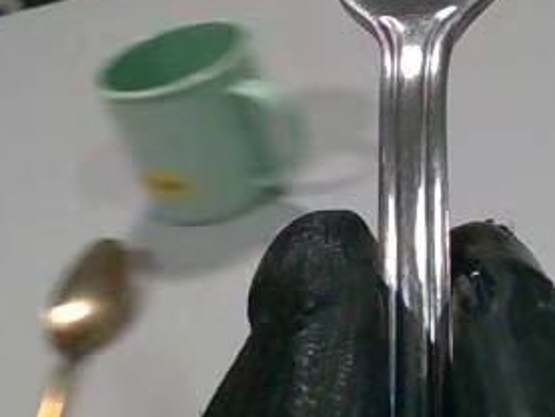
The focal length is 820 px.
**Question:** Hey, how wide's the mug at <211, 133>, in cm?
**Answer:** 7.7cm.

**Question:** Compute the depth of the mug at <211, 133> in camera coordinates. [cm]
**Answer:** 37.5cm.

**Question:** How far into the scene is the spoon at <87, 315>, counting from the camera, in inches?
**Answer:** 14.1in.

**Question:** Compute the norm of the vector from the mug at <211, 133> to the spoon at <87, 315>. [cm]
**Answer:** 9.8cm.

